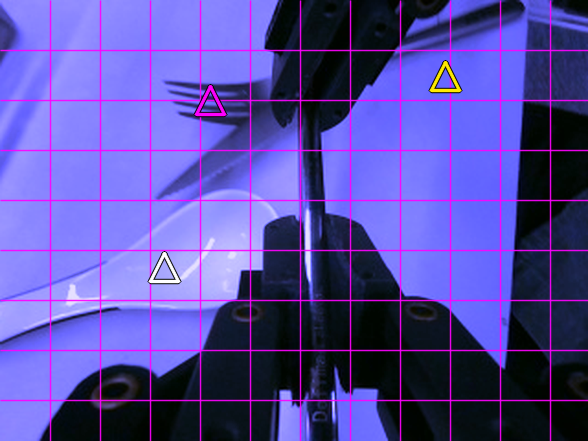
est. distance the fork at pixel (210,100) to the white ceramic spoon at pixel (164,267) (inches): 3
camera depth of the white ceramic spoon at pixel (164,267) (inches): 6
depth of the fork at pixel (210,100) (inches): 7
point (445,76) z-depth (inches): 8
